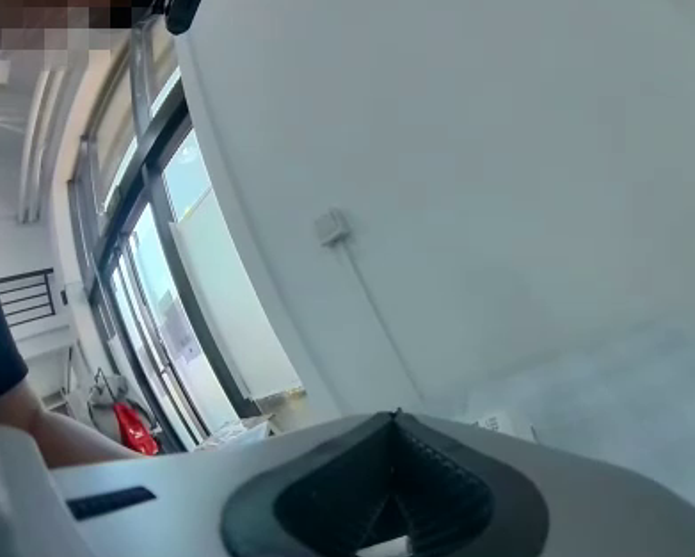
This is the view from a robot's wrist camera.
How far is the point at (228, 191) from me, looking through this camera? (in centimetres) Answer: Around 93.6 cm
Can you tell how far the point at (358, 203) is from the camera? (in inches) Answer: Around 28.8 in
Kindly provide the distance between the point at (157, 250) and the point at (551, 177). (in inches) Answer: Around 92.0 in
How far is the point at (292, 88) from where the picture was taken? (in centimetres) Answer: Around 77.9 cm
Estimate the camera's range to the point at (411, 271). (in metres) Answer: Around 0.686 m
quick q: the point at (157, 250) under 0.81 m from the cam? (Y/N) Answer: N
